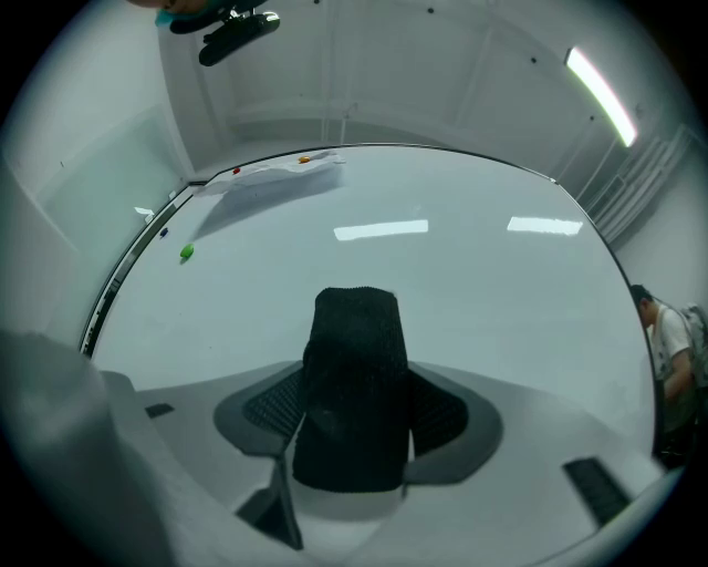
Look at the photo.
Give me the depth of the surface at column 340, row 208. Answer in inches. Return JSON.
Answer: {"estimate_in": 7.9}
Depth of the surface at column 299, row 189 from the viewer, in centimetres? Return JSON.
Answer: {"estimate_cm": 25.2}
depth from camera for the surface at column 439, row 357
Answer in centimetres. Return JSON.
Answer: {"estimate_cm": 9.4}
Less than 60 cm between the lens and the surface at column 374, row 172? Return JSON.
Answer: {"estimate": true}
